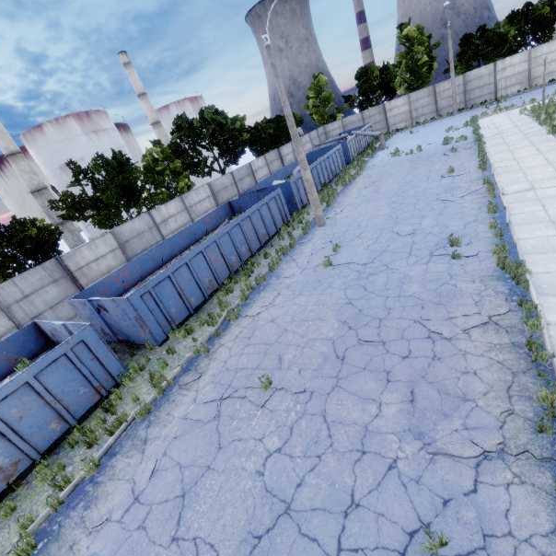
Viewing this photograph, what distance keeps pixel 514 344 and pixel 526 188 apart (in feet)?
29.7

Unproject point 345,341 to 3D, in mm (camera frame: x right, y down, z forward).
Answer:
(1789, 1686, 7734)

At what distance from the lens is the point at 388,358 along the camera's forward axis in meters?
6.76

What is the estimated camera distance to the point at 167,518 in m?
5.39

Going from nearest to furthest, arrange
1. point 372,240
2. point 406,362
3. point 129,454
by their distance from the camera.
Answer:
point 406,362
point 129,454
point 372,240

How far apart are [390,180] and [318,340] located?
1529 centimetres

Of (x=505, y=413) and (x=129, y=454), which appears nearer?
(x=505, y=413)

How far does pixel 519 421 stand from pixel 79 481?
8990 millimetres

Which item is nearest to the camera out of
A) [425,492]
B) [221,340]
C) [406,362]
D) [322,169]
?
[425,492]

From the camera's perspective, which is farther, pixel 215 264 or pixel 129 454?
pixel 215 264

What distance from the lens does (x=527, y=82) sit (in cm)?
3104

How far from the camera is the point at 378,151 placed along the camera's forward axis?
30488 millimetres

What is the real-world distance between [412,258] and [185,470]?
9.03m

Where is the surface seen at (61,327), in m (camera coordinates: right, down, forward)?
(-7.25, 1.65, 9.96)

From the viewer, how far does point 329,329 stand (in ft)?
27.6

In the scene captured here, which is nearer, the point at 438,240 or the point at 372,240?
the point at 438,240

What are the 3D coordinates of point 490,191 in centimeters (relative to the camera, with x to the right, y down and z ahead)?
(880, -356, 1209)

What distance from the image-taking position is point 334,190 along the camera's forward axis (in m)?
22.0

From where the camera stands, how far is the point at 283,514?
4.78m

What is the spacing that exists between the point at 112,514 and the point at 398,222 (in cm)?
1344

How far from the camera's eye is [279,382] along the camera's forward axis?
23.8 feet

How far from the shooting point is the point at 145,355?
1077 centimetres

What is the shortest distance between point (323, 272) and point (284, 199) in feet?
28.3
